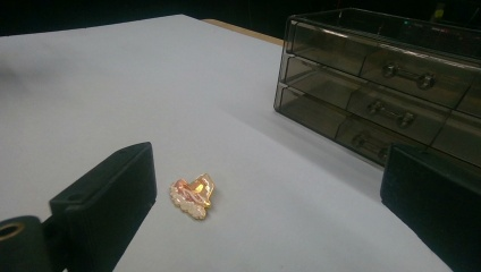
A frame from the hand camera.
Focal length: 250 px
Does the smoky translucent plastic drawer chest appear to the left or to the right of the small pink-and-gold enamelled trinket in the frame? right
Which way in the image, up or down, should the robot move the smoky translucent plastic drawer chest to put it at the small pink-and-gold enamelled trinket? down
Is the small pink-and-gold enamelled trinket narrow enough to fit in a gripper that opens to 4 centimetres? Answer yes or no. yes
